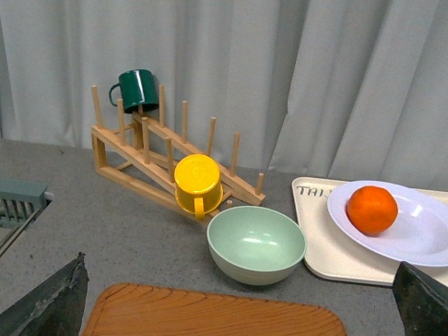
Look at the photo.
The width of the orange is 74 mm.
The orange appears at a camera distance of 572 mm.
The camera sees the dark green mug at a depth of 660 mm.
